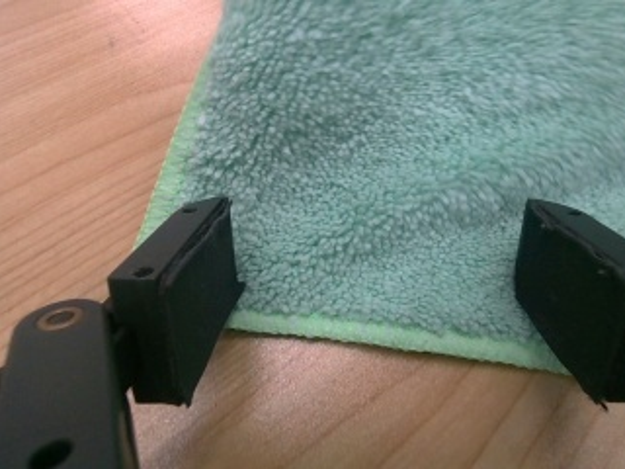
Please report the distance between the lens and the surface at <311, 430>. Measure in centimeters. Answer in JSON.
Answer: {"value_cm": 9.1}
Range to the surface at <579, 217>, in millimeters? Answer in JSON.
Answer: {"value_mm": 80}
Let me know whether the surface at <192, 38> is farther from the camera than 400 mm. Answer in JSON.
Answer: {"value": false}
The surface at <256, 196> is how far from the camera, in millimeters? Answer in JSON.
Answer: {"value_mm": 105}
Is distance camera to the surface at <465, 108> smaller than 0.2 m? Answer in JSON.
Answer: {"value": true}
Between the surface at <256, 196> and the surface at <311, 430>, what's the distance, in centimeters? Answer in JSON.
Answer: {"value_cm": 5.5}
